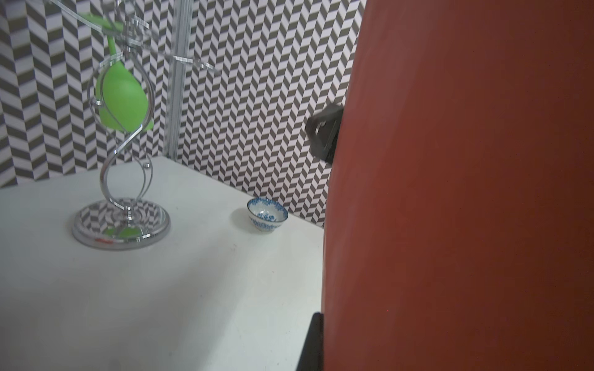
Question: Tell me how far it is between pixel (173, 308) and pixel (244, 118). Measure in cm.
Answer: 58.3

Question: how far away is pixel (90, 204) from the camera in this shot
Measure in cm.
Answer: 44.3

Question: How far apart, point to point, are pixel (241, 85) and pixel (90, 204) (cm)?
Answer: 50.1

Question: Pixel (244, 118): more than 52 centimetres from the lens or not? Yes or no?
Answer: yes

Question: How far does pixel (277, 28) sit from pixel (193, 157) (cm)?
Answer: 51.8

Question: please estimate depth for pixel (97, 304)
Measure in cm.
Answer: 30.3

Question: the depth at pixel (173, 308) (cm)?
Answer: 33.6

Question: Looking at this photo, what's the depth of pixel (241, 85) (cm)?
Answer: 69.3

